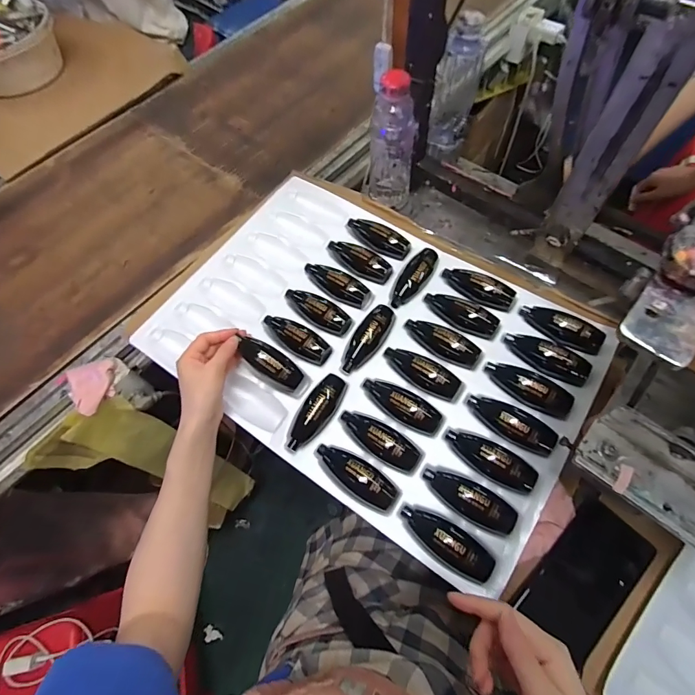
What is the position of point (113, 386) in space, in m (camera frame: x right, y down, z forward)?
(-0.354, 0.058, 0.601)

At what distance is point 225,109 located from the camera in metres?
0.901

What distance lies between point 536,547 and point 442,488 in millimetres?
112

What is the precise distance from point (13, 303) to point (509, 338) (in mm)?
820

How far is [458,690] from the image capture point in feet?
1.167

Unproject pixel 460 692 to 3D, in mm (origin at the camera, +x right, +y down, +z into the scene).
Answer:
(101, 308, 356)

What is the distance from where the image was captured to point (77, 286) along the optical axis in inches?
27.93

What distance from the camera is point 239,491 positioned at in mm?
1161

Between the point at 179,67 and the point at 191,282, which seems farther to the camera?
the point at 179,67

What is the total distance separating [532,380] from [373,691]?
349mm

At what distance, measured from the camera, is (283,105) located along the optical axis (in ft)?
2.964

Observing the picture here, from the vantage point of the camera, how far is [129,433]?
2.318ft

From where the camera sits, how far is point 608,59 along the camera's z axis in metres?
0.424

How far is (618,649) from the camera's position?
1.228 ft

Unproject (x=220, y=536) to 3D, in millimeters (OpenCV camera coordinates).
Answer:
(-399, 596, 1253)

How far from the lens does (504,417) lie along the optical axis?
17.85 inches

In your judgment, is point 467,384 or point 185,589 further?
point 467,384

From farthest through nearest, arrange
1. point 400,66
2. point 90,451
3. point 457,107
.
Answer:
point 90,451 → point 457,107 → point 400,66

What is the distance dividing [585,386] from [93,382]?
67.3cm

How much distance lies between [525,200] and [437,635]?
0.595m

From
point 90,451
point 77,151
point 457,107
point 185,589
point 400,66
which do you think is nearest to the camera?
point 185,589

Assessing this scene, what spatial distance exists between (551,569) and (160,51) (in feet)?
4.536

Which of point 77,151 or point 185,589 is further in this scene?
point 77,151
